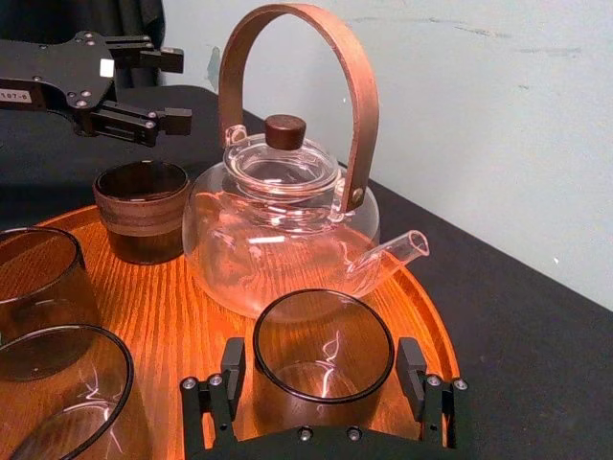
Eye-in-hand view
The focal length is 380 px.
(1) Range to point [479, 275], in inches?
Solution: ~13.1 in
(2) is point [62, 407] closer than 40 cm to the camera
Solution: Yes
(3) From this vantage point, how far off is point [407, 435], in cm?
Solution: ~20.3 cm
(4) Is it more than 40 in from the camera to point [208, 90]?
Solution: No
